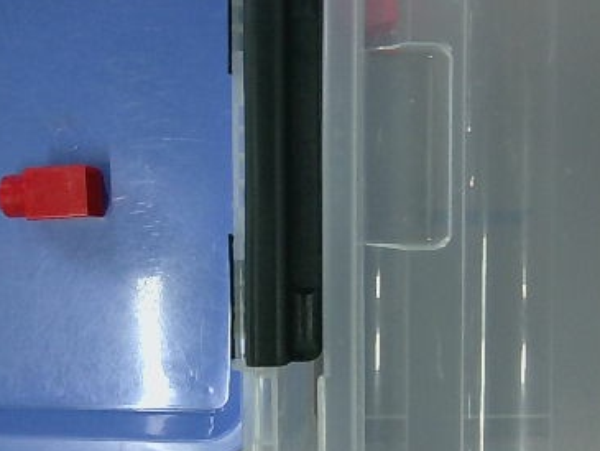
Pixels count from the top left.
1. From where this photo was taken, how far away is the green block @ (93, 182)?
Green block not found
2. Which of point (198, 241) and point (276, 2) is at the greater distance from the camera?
Point (198, 241)
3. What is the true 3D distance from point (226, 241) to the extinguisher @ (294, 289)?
Can't see any extinguisher
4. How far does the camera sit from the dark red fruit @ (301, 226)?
Not visible
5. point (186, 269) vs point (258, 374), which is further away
Point (186, 269)
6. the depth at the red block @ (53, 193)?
46.4 cm
